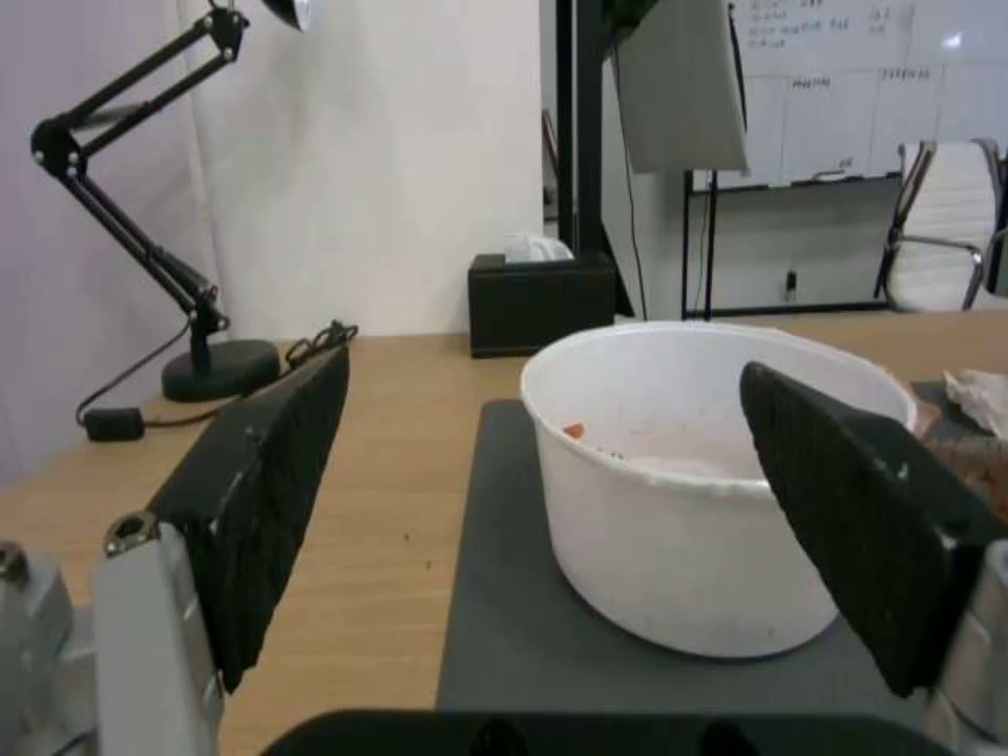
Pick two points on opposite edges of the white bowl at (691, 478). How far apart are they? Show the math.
Actual size: about 22.3 cm
Opposite edges: (640, 636), (742, 327)
Size in pixels = sqrt((742 - 640)^2 + (636 - 327)^2) = 325 px
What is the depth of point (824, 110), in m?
2.649
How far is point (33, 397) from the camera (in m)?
0.841
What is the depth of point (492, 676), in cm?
27.6
